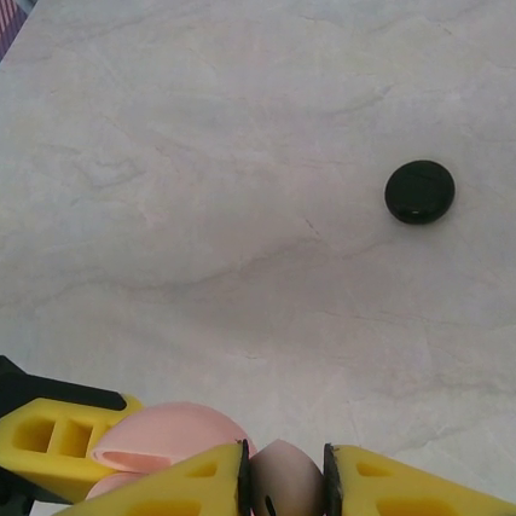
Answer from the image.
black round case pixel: (419, 191)
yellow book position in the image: Yellow book not visible
